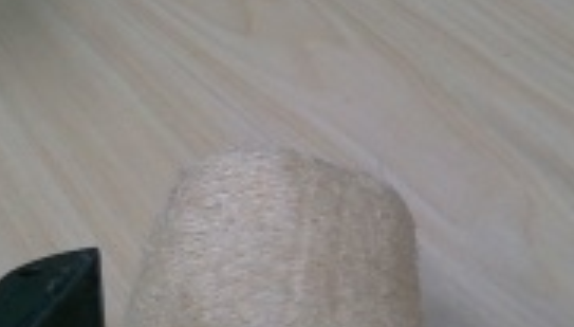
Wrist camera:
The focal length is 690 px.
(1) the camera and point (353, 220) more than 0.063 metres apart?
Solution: yes
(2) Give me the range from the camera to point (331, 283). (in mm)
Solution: Close to 122 millimetres.
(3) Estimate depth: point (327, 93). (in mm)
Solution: 238 millimetres.
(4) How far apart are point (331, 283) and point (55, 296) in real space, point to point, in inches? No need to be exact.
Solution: roughly 2 inches
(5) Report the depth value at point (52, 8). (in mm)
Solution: Somewhere near 285 millimetres.
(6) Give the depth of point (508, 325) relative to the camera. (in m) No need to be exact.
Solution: Depth: 0.17 metres.
